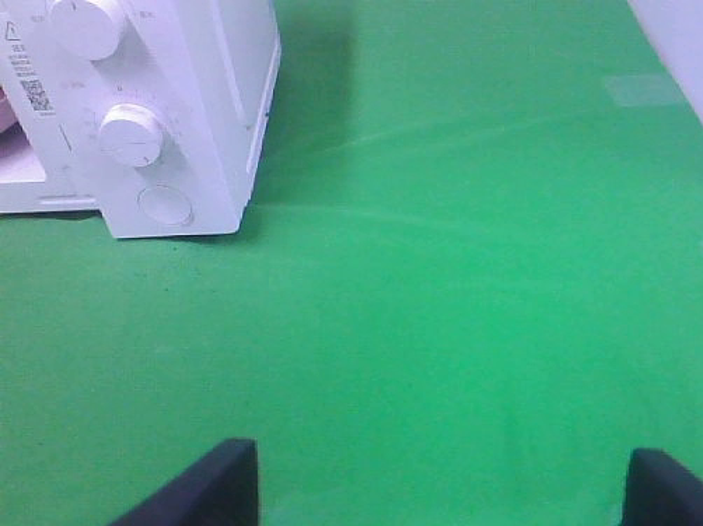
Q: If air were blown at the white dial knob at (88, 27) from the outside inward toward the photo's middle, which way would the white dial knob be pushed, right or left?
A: right
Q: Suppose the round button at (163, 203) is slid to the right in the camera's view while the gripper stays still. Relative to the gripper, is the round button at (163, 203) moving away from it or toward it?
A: toward it
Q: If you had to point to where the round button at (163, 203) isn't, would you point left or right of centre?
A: right
